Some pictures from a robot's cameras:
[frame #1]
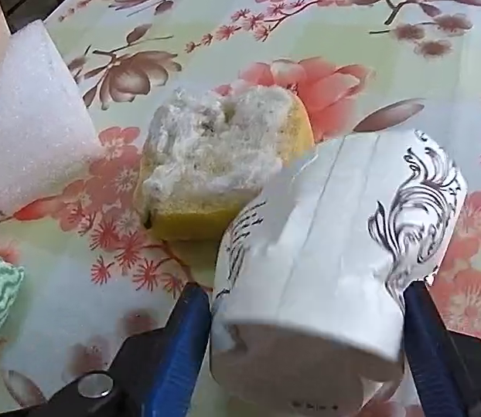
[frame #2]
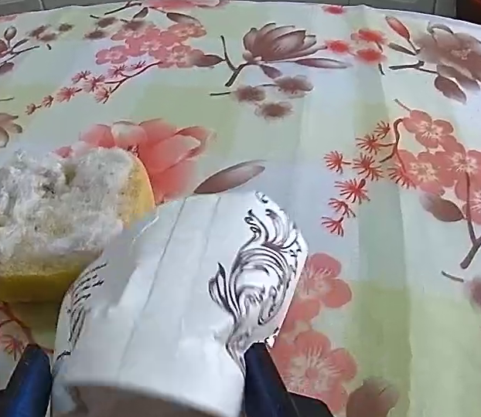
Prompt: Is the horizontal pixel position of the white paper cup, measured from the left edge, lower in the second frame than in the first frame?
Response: yes

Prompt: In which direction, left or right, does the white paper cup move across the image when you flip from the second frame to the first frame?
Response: right

